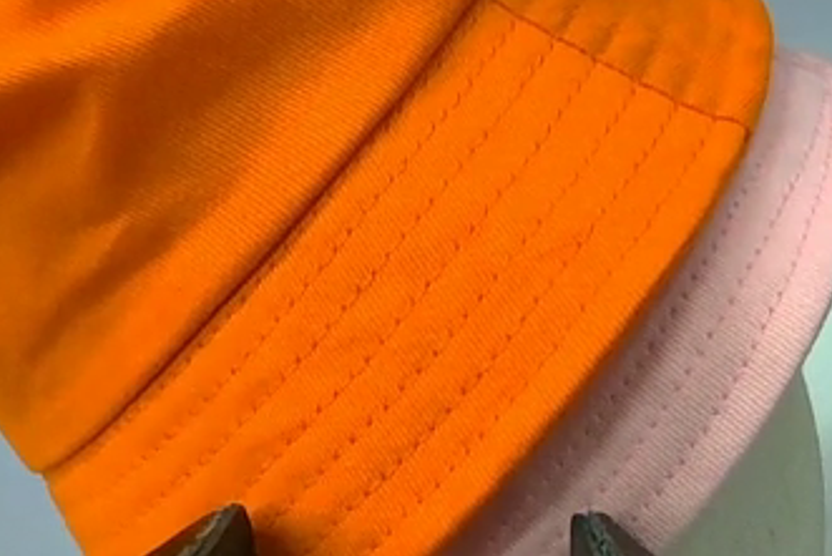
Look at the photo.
Question: Which direction, right or left, is a sideways-moving arm going if it passes over the pink brim at [654, 444] before the orange hat at [227, 177]?
[A] left [B] right
Answer: [A]

Question: If the photo is revealed on screen with an upward wipe, which of the pink brim at [654, 444] or the orange hat at [227, 177] shows up first?
[A] the pink brim [B] the orange hat
Answer: [A]

Question: To pass between the pink brim at [654, 444] and the orange hat at [227, 177] without going around either, which side of the orange hat at [227, 177] should the fingers skim past, left or right?
[A] left [B] right
Answer: [B]

